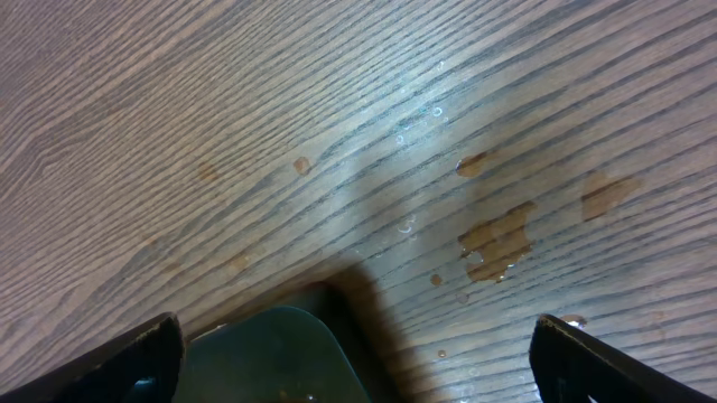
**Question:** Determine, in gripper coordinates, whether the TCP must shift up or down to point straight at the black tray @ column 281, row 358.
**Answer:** down

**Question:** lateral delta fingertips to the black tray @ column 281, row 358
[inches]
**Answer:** left: 1.5

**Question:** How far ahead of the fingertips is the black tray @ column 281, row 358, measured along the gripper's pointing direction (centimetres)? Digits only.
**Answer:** 5.9

